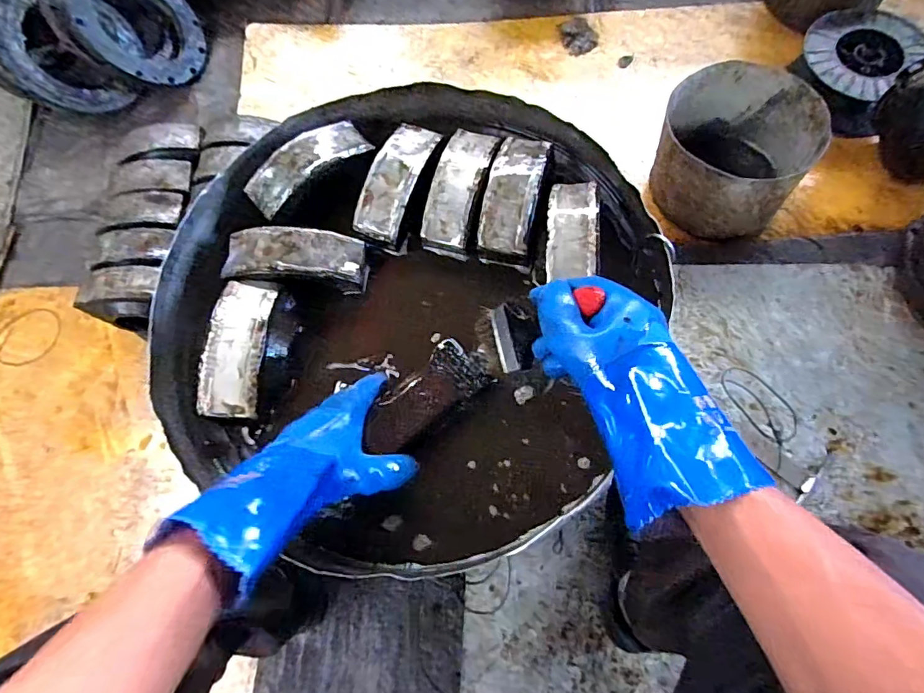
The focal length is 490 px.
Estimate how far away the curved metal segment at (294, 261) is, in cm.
58.9
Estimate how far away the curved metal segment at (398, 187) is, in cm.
62.2
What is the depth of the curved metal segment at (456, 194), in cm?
61.9
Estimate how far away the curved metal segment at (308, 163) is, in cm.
60.9
